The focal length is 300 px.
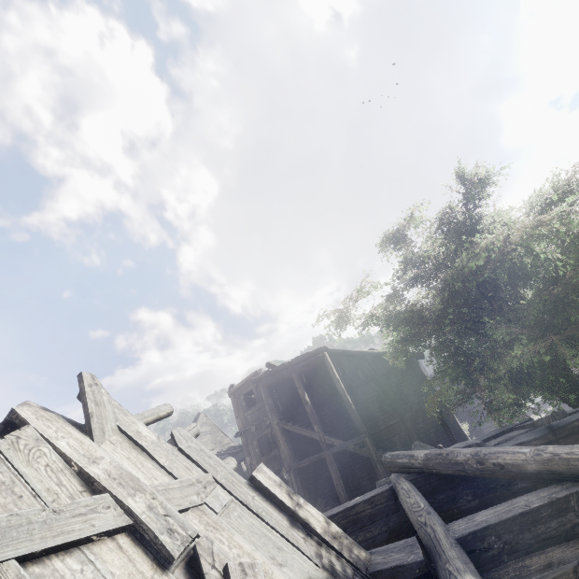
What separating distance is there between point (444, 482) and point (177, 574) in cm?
541

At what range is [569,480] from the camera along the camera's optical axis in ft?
13.0

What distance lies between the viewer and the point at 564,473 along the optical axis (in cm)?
397

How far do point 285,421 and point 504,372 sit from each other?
45.5 feet

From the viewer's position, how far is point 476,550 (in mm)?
3703

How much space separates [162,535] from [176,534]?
0.14 meters

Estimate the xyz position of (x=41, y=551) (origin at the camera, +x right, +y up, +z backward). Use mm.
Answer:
(-1900, -2027, -2298)

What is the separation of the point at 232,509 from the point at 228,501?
95mm

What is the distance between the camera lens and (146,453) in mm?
3802

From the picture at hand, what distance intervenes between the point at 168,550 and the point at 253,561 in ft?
2.69

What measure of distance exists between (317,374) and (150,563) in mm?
18915

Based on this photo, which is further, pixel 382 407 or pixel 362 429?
pixel 382 407

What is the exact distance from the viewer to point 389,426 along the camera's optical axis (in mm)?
18589

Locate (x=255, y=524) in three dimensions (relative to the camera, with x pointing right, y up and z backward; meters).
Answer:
(-0.41, -2.85, -3.59)

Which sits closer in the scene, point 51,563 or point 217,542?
point 51,563

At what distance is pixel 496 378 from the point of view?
786cm

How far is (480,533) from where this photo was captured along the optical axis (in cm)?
370

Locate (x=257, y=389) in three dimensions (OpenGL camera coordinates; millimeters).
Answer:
(-2084, -6695, -19501)

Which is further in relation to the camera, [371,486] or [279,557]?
[371,486]

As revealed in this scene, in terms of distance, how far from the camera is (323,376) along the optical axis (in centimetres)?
2076

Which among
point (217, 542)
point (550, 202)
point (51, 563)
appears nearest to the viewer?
point (51, 563)

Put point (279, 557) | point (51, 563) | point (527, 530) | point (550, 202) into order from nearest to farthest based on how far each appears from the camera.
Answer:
1. point (51, 563)
2. point (279, 557)
3. point (527, 530)
4. point (550, 202)

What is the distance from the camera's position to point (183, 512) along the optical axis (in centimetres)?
327
